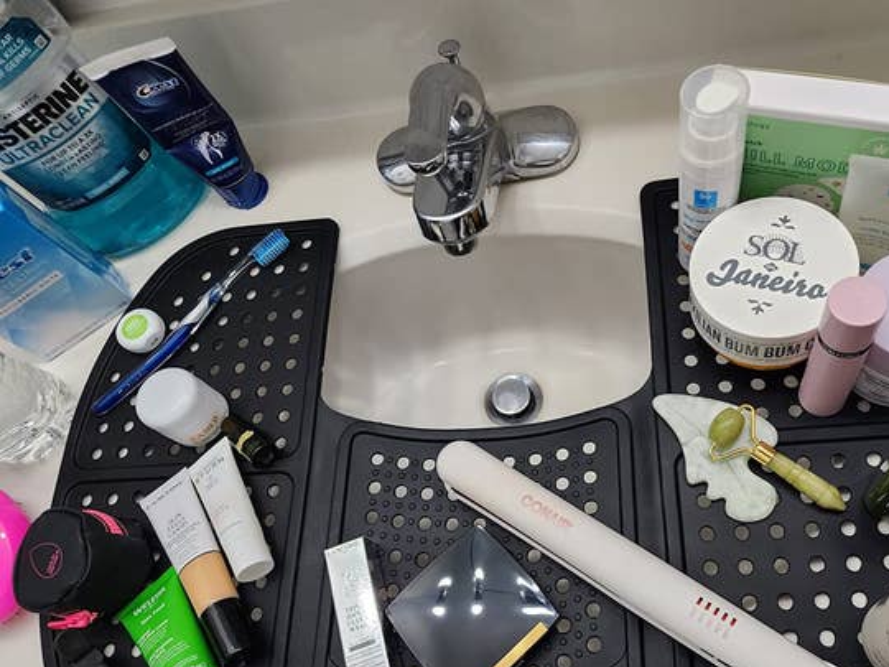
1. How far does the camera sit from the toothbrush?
roughly 752 mm
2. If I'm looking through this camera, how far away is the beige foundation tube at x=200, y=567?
roughly 654 mm
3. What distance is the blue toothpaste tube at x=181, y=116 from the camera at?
roughly 727 mm
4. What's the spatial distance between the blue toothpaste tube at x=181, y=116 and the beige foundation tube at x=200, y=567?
roughly 305 mm
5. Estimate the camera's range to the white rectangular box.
roughly 626 mm
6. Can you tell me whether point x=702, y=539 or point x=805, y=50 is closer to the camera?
point x=702, y=539
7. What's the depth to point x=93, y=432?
roughly 735 mm
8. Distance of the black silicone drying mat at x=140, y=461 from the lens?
roughly 715 mm
